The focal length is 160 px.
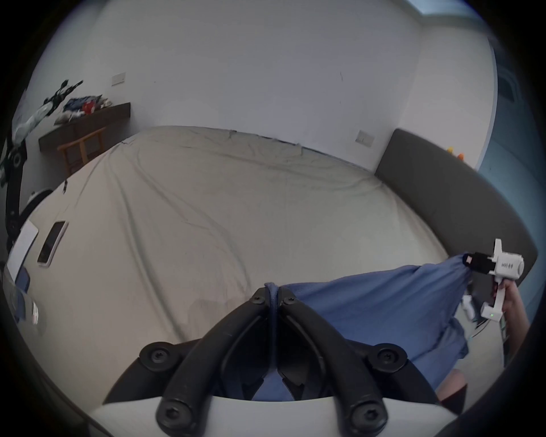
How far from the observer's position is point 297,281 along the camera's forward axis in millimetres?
296

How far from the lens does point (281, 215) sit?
439 millimetres

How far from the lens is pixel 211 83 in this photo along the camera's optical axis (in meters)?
0.801

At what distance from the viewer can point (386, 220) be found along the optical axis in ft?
1.999

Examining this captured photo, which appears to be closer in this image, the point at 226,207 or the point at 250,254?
the point at 250,254

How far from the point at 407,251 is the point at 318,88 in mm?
1135

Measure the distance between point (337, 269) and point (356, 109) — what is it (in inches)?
48.82

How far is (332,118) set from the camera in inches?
39.97

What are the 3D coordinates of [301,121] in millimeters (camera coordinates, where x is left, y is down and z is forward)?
(-202, -715, 1037)

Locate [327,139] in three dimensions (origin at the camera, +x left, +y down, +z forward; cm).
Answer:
(-42.2, -62.4, 112.9)

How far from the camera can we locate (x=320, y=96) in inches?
35.59

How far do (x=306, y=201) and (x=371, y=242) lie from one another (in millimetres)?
256

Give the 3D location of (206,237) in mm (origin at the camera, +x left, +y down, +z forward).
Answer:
(139, 37, 319)

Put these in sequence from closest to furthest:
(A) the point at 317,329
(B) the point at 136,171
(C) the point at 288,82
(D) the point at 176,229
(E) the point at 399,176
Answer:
(A) the point at 317,329
(D) the point at 176,229
(B) the point at 136,171
(C) the point at 288,82
(E) the point at 399,176

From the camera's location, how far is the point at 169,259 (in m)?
0.255

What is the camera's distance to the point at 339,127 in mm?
1058

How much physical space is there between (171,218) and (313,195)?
462 millimetres

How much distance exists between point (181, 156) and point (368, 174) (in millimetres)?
1322

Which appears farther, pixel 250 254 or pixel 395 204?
pixel 395 204

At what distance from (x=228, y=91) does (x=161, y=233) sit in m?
1.073

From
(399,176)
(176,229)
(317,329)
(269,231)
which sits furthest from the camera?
(399,176)

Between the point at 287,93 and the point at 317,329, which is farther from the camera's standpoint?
the point at 287,93

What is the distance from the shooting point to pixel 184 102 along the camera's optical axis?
858mm
